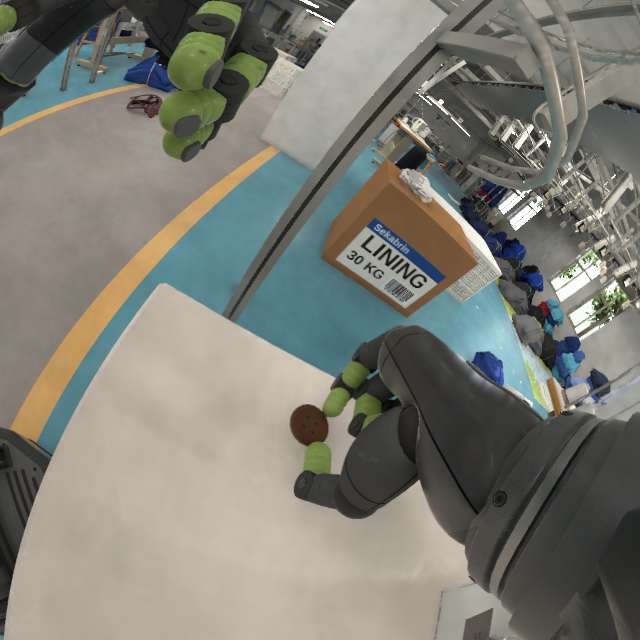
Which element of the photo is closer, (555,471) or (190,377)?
(555,471)

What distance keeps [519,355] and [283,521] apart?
4.22 metres

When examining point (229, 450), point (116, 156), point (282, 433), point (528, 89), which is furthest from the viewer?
point (528, 89)

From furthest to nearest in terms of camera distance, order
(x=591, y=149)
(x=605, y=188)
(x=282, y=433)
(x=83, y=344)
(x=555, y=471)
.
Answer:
1. (x=605, y=188)
2. (x=591, y=149)
3. (x=83, y=344)
4. (x=282, y=433)
5. (x=555, y=471)

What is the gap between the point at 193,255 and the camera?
116.9 cm

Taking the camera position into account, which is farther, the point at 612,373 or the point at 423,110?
the point at 423,110

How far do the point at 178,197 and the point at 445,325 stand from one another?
6.966ft

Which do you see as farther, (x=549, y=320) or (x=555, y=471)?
(x=549, y=320)

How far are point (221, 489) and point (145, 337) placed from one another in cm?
10.9

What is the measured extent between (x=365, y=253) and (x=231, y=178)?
0.98 metres

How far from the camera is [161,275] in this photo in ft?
3.37

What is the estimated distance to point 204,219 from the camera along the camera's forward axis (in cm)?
131.7

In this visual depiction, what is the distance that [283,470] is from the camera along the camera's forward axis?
0.18 metres

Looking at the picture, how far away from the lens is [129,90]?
1.56m

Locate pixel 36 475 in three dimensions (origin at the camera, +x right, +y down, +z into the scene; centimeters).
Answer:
(-58.1, 31.9, 32.0)

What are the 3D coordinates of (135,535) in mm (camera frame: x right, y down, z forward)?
(-100, 117, 102)

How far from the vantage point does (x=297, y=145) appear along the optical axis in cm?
220.3

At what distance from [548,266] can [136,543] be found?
9.13 m

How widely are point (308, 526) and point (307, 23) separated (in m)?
18.47

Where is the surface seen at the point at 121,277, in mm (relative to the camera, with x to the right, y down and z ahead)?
(-757, -162, 912)

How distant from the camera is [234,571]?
0.12m

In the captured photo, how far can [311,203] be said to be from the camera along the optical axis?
500mm

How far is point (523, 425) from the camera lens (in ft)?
0.20
